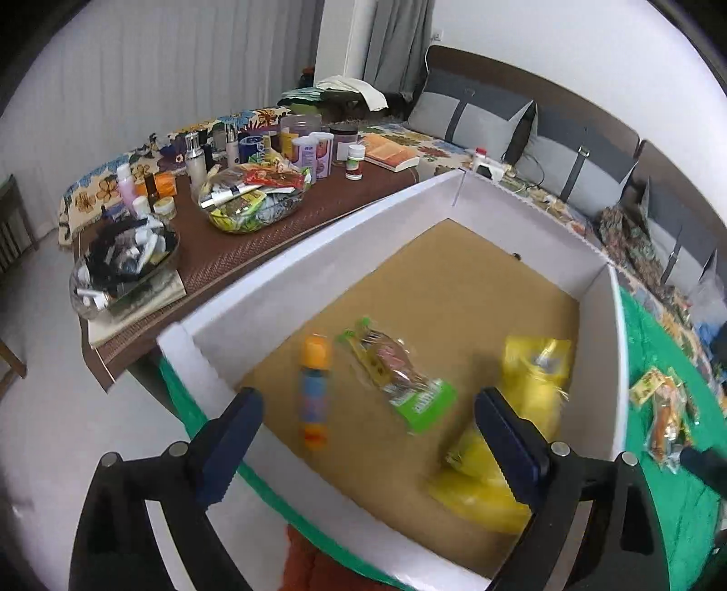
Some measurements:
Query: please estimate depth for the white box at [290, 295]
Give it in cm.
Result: 23.3 centimetres
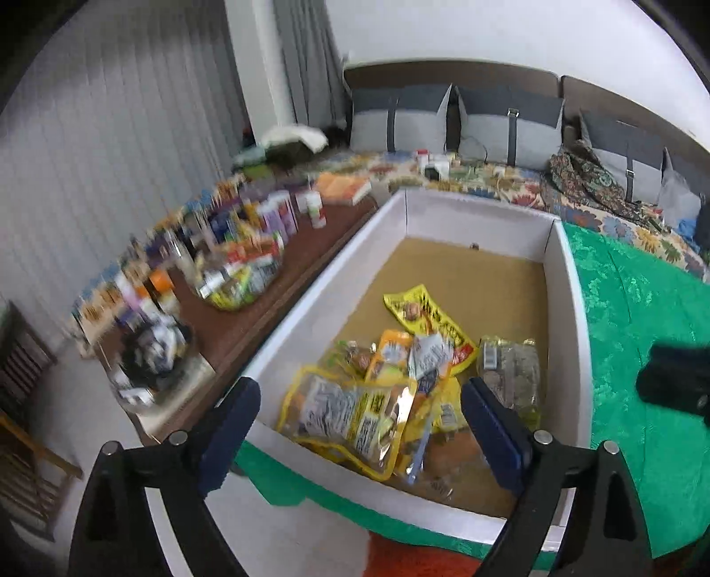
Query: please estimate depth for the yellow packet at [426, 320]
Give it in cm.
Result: 37.9 centimetres
